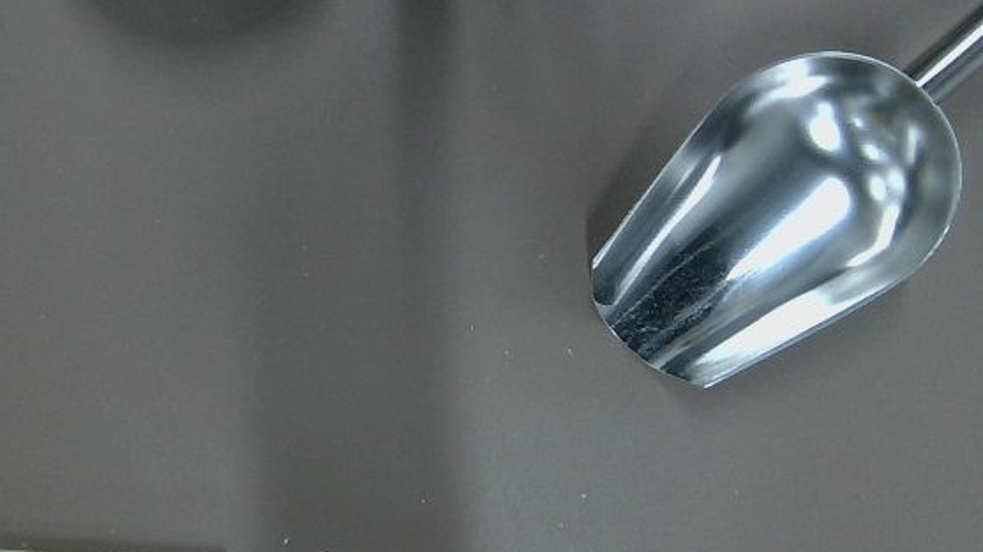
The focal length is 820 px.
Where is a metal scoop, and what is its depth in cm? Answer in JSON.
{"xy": [807, 196], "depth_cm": 32.5}
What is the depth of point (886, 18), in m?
0.349
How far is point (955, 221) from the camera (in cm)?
34.6
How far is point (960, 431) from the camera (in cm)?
34.4
